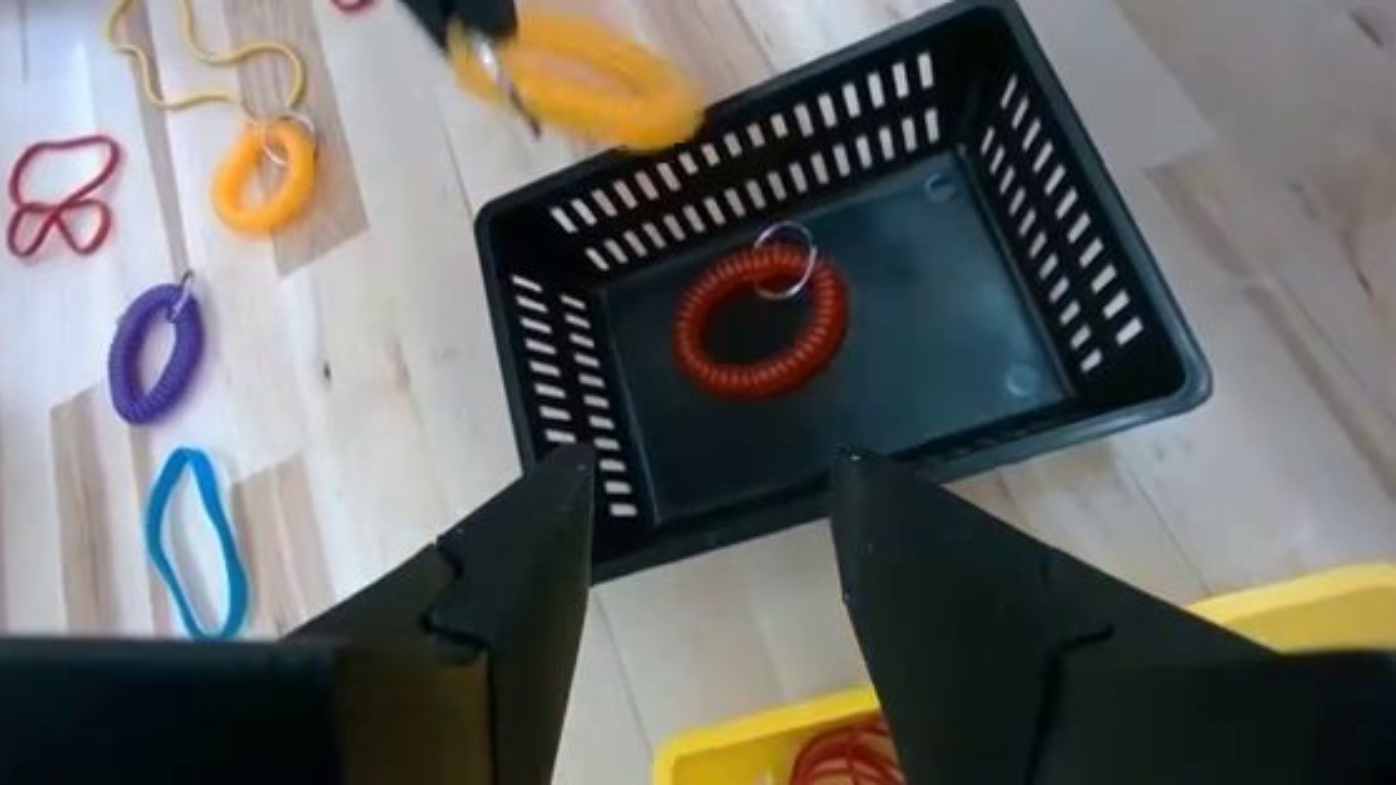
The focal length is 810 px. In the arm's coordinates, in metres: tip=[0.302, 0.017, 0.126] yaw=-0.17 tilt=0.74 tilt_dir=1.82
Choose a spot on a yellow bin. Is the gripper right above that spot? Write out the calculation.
Yellow bin: at (1354, 605)
Going straight down, the gripper lands at: (812, 528)
Offset right in the image: about 0.100 m
Offset up in the image: about -0.016 m
Image right, in the arm's axes = (cos(yaw), sin(yaw)) = (cos(-0.17), sin(-0.17)) = (0.986, -0.169)
Image up, in the arm's axes = (-sin(yaw), cos(yaw)) = (0.169, 0.986)
Move = offset right * image right + offset up * image up = 0.100 * (0.986, -0.169) + (-0.016) * (0.169, 0.986) = (0.096, -0.033) m
Target = tip + move = (0.302, 0.017) + (0.096, -0.033) = (0.398, -0.016) m
Distance to move = sqrt(0.096^2 + (-0.033)^2) = 0.102 m
Lined up (within 0.02 m)? 0.102 >= 0.02, so no
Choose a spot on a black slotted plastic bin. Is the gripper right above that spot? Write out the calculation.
Black slotted plastic bin: at (911, 146)
Going straight down, the gripper lands at: (812, 528)
Offset right in the image: about 0.031 m
Offset up in the image: about 0.115 m
Image right, in the arm's axes = (cos(yaw), sin(yaw)) = (cos(-0.17), sin(-0.17)) = (0.986, -0.169)
Image up, in the arm's axes = (-sin(yaw), cos(yaw)) = (0.169, 0.986)
Move = offset right * image right + offset up * image up = 0.031 * (0.986, -0.169) + 0.115 * (0.169, 0.986) = (0.050, 0.108) m
Target = tip + move = (0.302, 0.017) + (0.050, 0.108) = (0.352, 0.125) m
Distance to move = sqrt(0.050^2 + 0.108^2) = 0.119 m
Lined up (within 0.02 m)? 0.119 >= 0.02, so no
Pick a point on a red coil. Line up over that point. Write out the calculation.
Red coil: at (765, 267)
Going straight down, the gripper lands at: (812, 528)
Offset right in the image: about -0.015 m
Offset up in the image: about 0.084 m
Image right, in the arm's axes = (cos(yaw), sin(yaw)) = (cos(-0.17), sin(-0.17)) = (0.986, -0.169)
Image up, in the arm's axes = (-sin(yaw), cos(yaw)) = (0.169, 0.986)
Move = offset right * image right + offset up * image up = -0.015 * (0.986, -0.169) + 0.084 * (0.169, 0.986) = (-0.001, 0.085) m
Target = tip + move = (0.302, 0.017) + (-0.001, 0.085) = (0.301, 0.102) m
Distance to move = sqrt((-0.001)^2 + 0.085^2) = 0.085 m
Lined up to begin with (within 0.02 m)? 0.085 >= 0.02, so no
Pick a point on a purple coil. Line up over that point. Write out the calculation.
Purple coil: at (169, 304)
Going straight down, the gripper lands at: (812, 528)
Offset right in the image: about -0.271 m
Offset up in the image: about 0.102 m
Image right, in the arm's axes = (cos(yaw), sin(yaw)) = (cos(-0.17), sin(-0.17)) = (0.986, -0.169)
Image up, in the arm's axes = (-sin(yaw), cos(yaw)) = (0.169, 0.986)
Move = offset right * image right + offset up * image up = -0.271 * (0.986, -0.169) + 0.102 * (0.169, 0.986) = (-0.250, 0.146) m
Target = tip + move = (0.302, 0.017) + (-0.250, 0.146) = (0.052, 0.163) m
Distance to move = sqrt((-0.250)^2 + 0.146^2) = 0.290 m
Lined up to begin with (within 0.02 m)? 0.290 >= 0.02, so no
